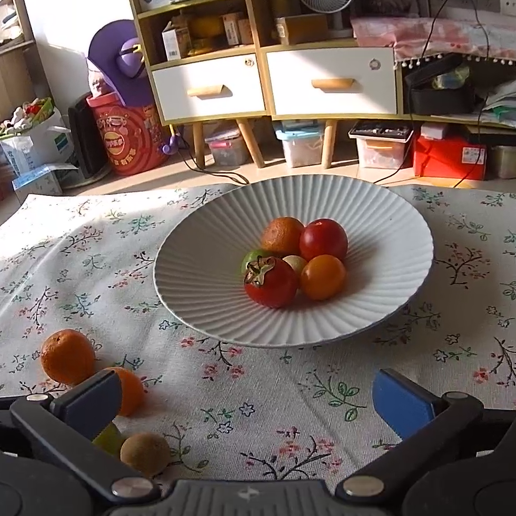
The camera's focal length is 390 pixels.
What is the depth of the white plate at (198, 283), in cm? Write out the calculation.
Physical span ≈ 20.4 cm
Edge pixels: (154, 273), (432, 248)
Apparent span = sqrt((432 - 154)^2 + (273 - 248)^2) = 279 px
Depth = focal length * physical span / apparent span = 390 * 20.4 / 279 = 28.5 cm
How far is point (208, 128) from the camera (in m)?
1.254
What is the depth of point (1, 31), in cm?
142.1
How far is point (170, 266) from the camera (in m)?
0.302
